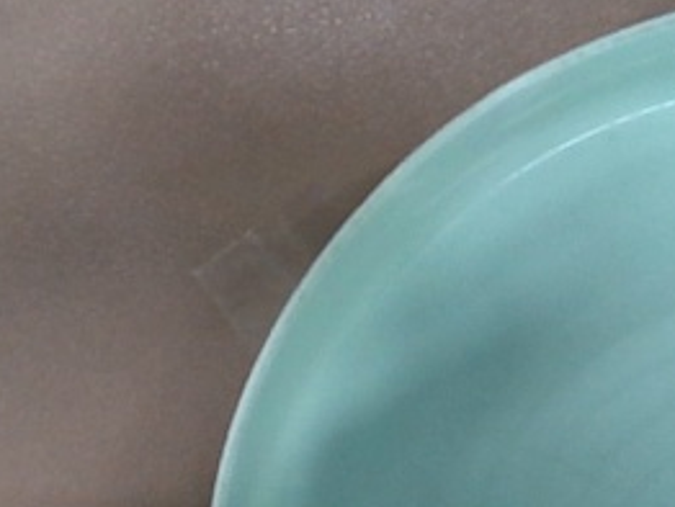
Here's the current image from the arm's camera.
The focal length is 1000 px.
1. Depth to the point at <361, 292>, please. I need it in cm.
Approx. 14.7 cm
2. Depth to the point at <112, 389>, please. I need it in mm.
Approx. 153 mm
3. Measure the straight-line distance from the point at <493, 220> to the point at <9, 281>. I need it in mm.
Approx. 73 mm
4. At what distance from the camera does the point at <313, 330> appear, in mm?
Approx. 147 mm
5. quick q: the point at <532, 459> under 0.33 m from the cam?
Yes
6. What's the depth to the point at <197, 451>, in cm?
Approx. 15.5 cm
